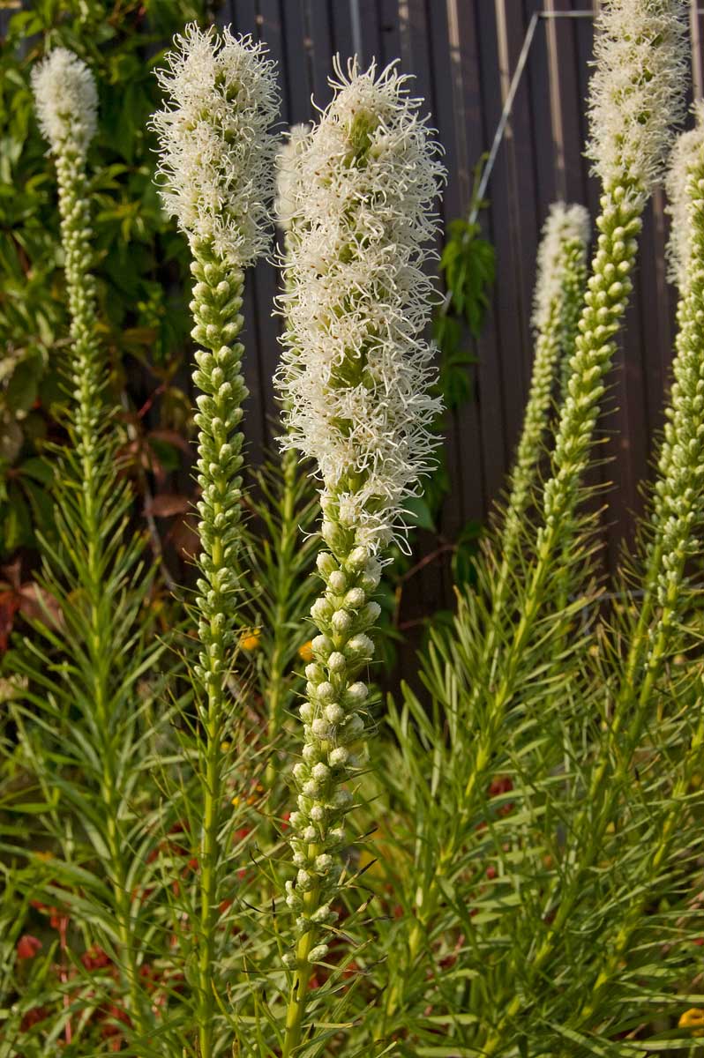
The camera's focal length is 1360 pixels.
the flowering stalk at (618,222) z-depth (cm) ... 62
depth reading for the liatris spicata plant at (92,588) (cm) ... 73
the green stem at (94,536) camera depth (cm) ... 73
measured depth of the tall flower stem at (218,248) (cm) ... 53
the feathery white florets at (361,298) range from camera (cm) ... 45
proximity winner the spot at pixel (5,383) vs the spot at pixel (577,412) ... spot at pixel (577,412)
